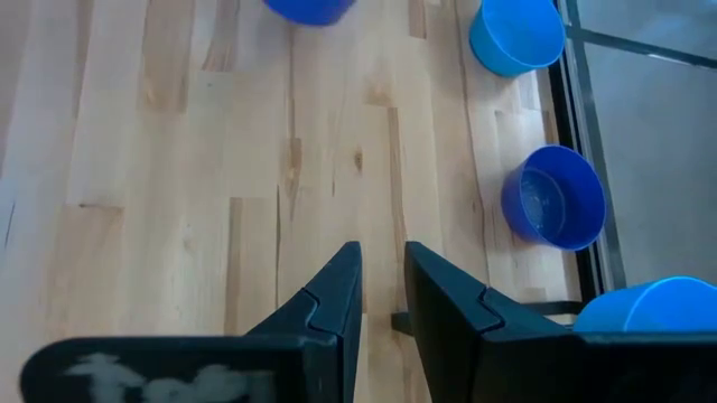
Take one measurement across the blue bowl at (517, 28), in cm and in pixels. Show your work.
Real span ≈ 11.8 cm
Edges: (469, 38), (565, 38)
Span in pixels = 565 - 469 = 96 px
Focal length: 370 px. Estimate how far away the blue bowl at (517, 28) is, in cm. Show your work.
Depth = focal length × real span / span in pixels = 370 × 11.8 / 96 = 45.5 cm
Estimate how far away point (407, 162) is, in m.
0.40
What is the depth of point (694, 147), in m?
1.87
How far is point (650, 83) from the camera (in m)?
1.89
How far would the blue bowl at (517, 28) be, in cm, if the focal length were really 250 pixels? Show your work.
Depth = focal length × real span / span in pixels = 250 × 11.8 / 96 = 30.7 cm
